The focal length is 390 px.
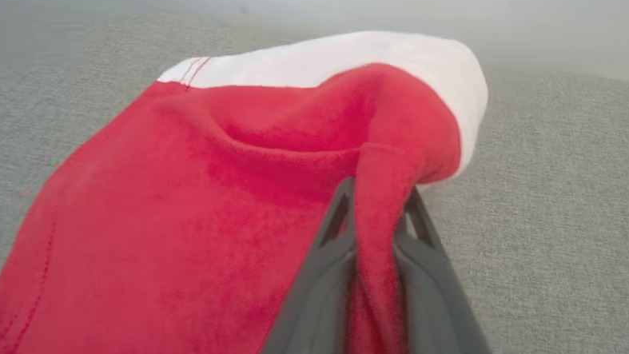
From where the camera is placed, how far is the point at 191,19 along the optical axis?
0.690ft

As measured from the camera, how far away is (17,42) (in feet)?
0.64

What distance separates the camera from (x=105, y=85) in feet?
0.60

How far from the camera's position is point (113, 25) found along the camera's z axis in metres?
0.20

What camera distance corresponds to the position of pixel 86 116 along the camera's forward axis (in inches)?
6.98
